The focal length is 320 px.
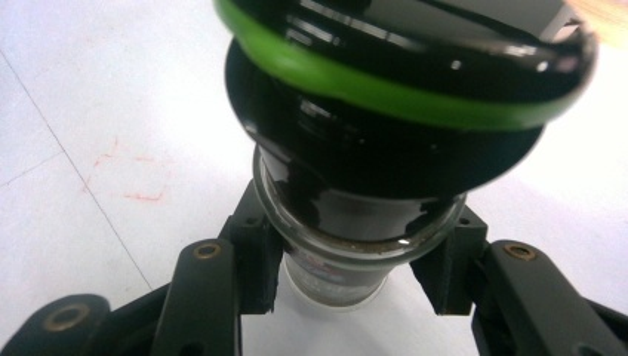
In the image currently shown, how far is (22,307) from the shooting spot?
0.133 m

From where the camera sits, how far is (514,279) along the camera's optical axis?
61 millimetres

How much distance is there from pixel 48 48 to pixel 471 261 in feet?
0.910

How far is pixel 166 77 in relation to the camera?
0.651 feet

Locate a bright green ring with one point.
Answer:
[385, 92]

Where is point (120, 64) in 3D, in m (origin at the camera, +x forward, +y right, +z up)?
(0.205, -0.123, 0.073)

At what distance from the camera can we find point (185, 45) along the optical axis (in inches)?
8.41

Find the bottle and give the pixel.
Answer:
(371, 184)

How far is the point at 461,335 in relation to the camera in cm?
12.5

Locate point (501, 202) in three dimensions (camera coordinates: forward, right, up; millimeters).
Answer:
(154, 91, -11)

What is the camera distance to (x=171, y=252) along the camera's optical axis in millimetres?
143

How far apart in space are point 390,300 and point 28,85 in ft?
0.795

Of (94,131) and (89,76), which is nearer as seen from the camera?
(94,131)

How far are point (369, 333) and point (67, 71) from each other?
0.764 ft

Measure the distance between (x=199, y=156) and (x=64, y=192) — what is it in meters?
0.068

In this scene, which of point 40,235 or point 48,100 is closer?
point 40,235

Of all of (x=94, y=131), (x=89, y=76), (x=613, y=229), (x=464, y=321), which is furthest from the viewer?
(x=89, y=76)

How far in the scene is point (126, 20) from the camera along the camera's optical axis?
22.8cm

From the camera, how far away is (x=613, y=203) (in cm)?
15.3
